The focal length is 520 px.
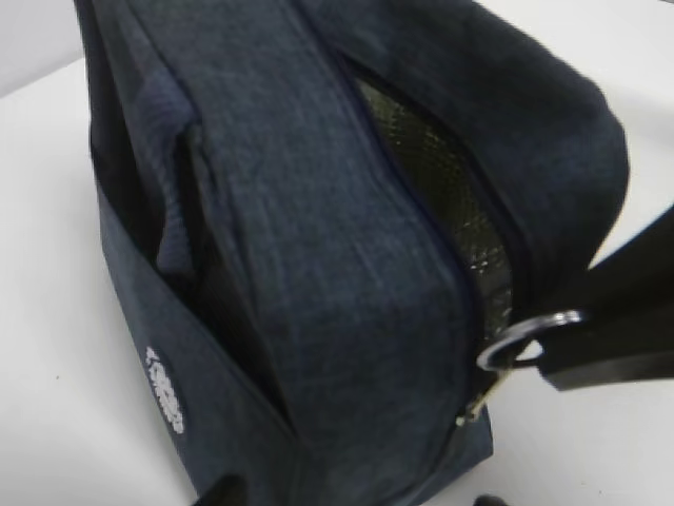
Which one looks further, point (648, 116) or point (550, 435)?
point (648, 116)

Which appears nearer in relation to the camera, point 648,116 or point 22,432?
point 22,432

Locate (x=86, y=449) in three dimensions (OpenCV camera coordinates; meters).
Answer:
(-0.128, 0.106, 0.264)

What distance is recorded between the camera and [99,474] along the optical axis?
0.259 m

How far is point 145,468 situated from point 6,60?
35.4 centimetres

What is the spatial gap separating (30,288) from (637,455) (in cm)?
35.1

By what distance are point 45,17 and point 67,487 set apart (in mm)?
375

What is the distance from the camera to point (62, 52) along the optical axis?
0.457 meters

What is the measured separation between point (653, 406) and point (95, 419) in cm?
29.8

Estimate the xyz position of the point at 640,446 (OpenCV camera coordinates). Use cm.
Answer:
(15.8, 10.9, 27.5)

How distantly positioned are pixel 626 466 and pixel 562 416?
0.122 ft

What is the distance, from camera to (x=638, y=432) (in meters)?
0.278

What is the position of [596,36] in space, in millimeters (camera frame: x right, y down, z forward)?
(215, -171, 439)

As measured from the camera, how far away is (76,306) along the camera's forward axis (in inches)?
11.91

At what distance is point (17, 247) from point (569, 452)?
1.118ft

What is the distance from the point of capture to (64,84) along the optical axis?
413 mm

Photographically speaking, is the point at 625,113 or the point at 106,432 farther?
the point at 625,113

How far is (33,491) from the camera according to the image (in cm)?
25.5

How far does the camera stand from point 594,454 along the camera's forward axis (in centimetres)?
27.3

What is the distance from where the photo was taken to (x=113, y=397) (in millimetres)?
277

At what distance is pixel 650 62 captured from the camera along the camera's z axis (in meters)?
0.422
